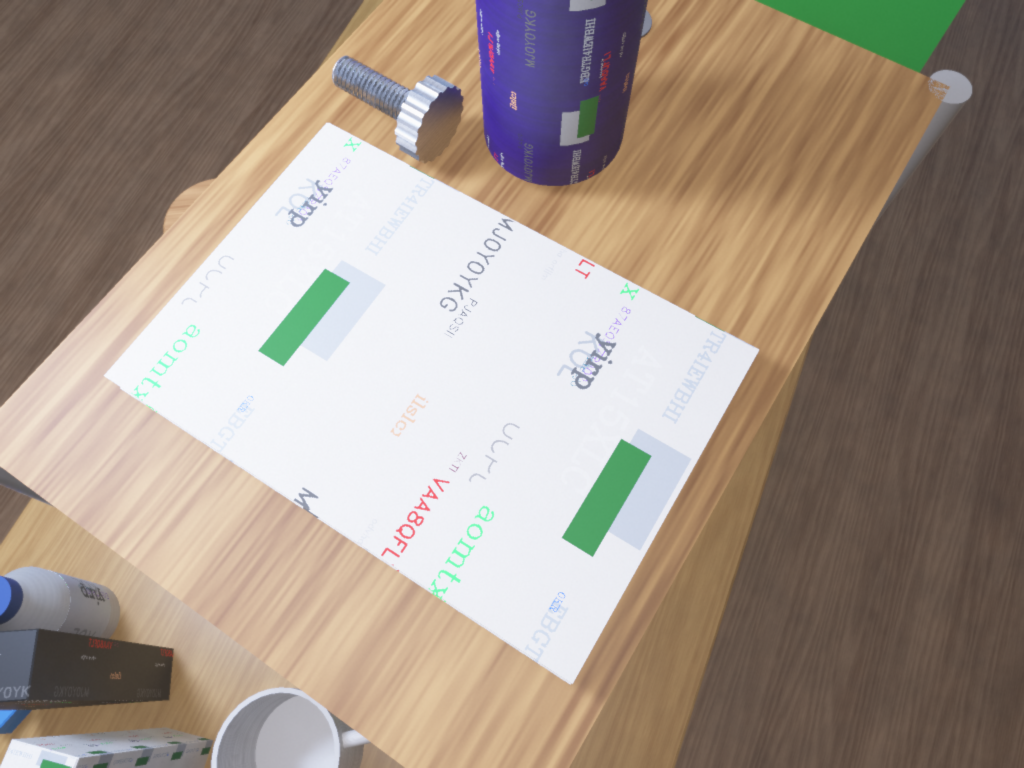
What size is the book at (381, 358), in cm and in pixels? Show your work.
Physical size: about 22.5 cm
Opposite edges: (206, 260), (664, 517)
Size in pixels = sqrt((664 - 206)^2 + (517 - 260)^2) = 525 px
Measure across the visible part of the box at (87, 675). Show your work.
Physical size: about 4.1 cm
Opposite edges: (87, 635), (87, 705)
Size in pixels = 705 - 635 = 70 px
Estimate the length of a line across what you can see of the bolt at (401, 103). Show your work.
Physical size: about 6.4 cm
Opposite edges: (334, 67), (455, 132)
Size in pixels = sqrt((455 - 334)^2 + (132 - 67)^2) = 137 px
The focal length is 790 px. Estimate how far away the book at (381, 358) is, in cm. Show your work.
Distance = focal length * physical size / size in pixels = 790 * 22.5 / 525 = 33.9 cm
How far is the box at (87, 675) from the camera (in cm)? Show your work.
Distance = focal length * physical size / size in pixels = 790 * 4.1 / 70 = 46.3 cm
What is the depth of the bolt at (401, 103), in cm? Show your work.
Distance = focal length * physical size / size in pixels = 790 * 6.4 / 137 = 36.9 cm
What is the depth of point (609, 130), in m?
0.349
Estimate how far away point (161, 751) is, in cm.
48.9
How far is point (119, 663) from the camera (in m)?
0.512
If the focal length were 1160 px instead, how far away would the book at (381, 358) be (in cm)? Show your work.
Distance = focal length * physical size / size in pixels = 1160 * 22.5 / 525 = 49.7 cm
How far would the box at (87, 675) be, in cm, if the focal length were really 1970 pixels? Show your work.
Distance = focal length * physical size / size in pixels = 1970 * 4.1 / 70 = 115.4 cm
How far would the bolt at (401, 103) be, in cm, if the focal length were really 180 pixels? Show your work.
Distance = focal length * physical size / size in pixels = 180 * 6.4 / 137 = 8.4 cm
